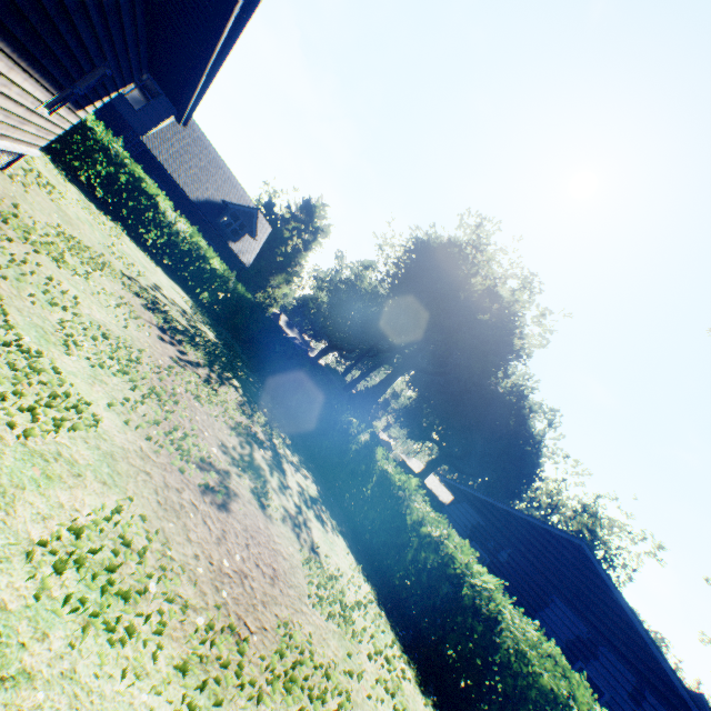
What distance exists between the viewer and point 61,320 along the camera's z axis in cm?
566

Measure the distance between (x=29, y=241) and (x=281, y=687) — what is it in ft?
27.4

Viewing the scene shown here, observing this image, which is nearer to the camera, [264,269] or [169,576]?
[169,576]

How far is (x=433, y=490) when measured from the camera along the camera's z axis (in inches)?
2414

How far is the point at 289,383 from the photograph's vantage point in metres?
17.9

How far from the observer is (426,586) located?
898cm

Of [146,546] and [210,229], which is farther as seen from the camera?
[210,229]

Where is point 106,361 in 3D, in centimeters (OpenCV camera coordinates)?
(-409, 10, 583)

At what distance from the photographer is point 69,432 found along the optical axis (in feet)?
13.2

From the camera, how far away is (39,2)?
156 inches

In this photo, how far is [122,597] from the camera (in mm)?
3141

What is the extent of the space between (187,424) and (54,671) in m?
4.58

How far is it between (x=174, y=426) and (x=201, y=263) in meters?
15.1

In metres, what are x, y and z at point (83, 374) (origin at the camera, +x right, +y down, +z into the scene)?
(-3.92, 0.28, 5.14)

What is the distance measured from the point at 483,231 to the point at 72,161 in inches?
1624

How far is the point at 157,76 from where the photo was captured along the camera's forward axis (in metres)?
8.73

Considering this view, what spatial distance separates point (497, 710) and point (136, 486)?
26.6ft

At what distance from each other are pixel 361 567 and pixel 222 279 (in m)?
16.3

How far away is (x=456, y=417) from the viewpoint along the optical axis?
52562mm

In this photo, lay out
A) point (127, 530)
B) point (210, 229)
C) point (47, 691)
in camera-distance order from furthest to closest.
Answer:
point (210, 229), point (127, 530), point (47, 691)

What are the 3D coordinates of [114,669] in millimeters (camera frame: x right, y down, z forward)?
(-1817, 2371, 2686)

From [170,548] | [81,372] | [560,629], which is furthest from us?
[560,629]

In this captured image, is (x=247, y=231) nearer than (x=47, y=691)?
No
